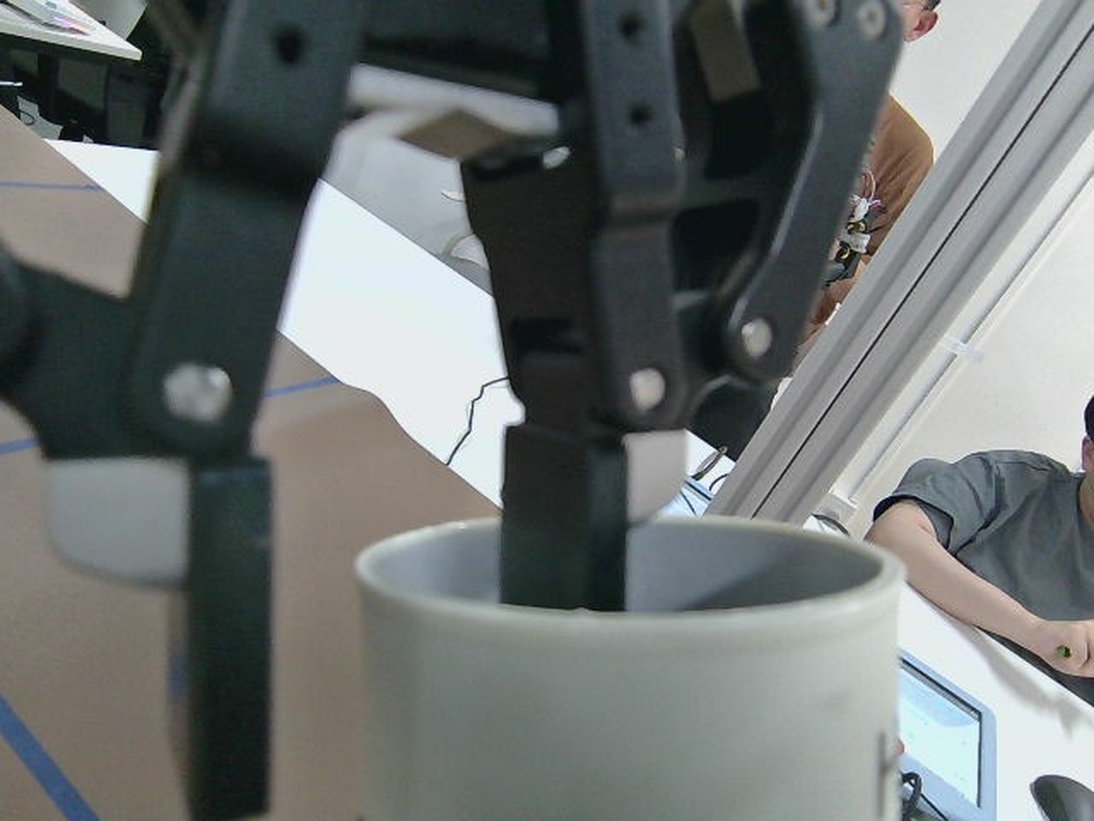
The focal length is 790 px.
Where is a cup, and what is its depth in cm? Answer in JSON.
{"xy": [735, 696], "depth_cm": 9.4}
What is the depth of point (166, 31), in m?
0.090
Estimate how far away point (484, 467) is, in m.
0.965
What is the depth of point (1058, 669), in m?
1.067
